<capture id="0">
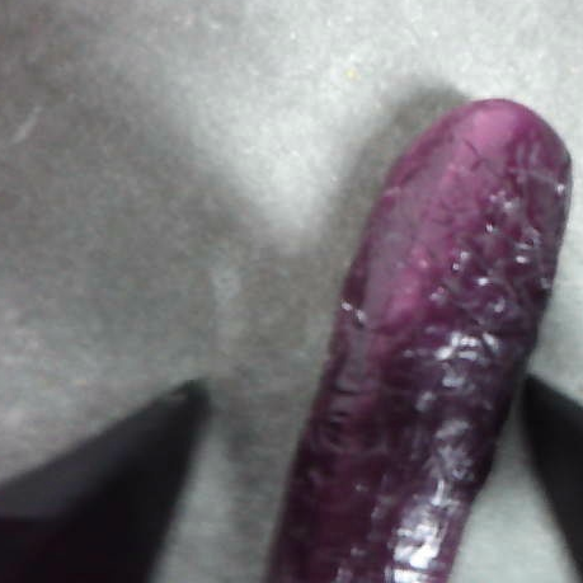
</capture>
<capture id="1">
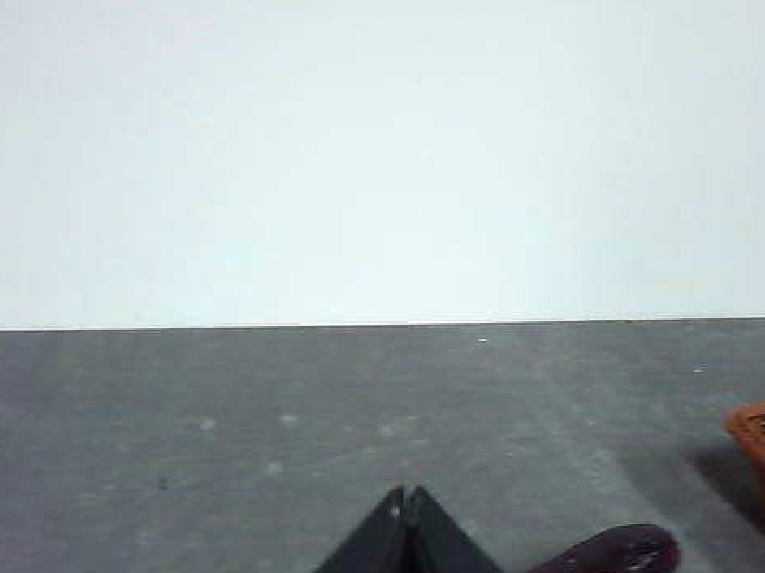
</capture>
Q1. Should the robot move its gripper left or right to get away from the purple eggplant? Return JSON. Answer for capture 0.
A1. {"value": "left"}

